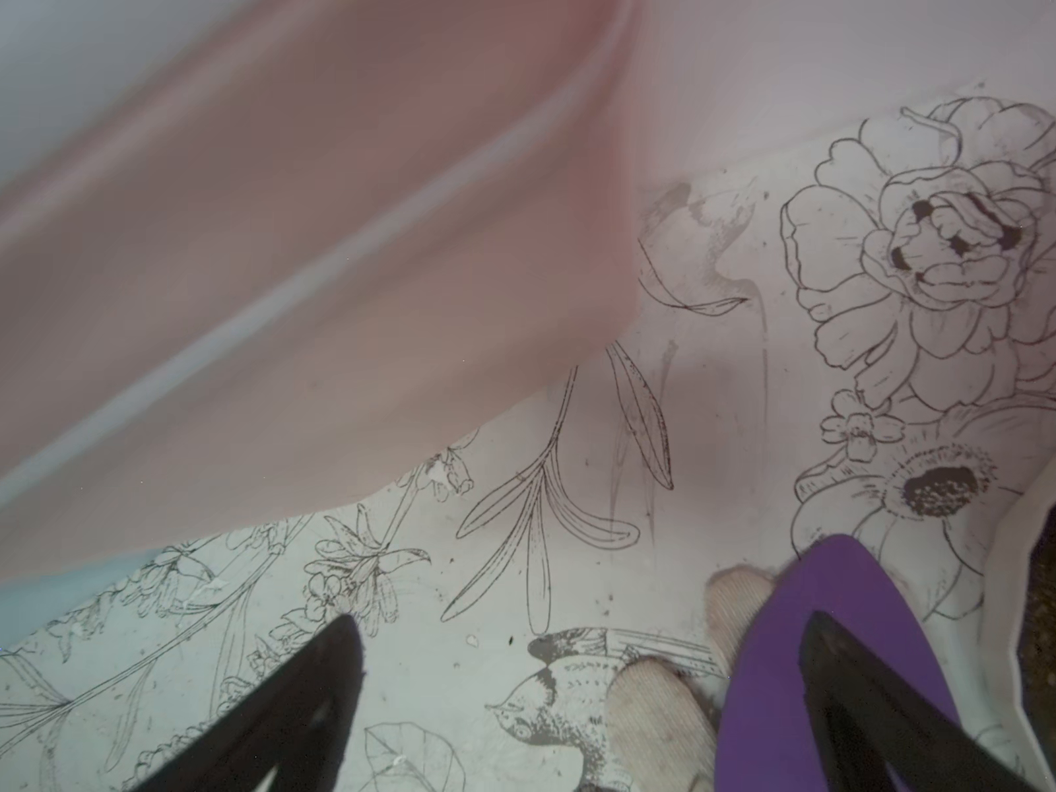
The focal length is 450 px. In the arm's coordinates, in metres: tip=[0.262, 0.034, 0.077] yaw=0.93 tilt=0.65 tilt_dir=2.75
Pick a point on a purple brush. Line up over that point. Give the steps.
Purple brush: pixel (778, 658)
Spot straight below the gripper: (615, 570)
Gap right in the picture ~ 0.053 m
Gap up in the picture ~ -0.021 m
Picture right, in the arm's axes = (cos(yaw), sin(yaw)) = (cos(0.93), sin(0.93)) = (0.598, 0.802)
Picture up, in the arm's axes = (-sin(yaw), cos(yaw)) = (-0.802, 0.598)
Move = gap right * picture right + gap up * picture up = 0.053 * (0.598, 0.802) + (-0.021) * (-0.802, 0.598) = (0.049, 0.030) m
Goal = tip + move = (0.262, 0.034) + (0.049, 0.030) = (0.311, 0.064) m
Distance to move = sqrt(0.049**2 + 0.030**2) = 0.057 m
Lined up before the move (within 0.02 m)? 0.057 >= 0.02, so no
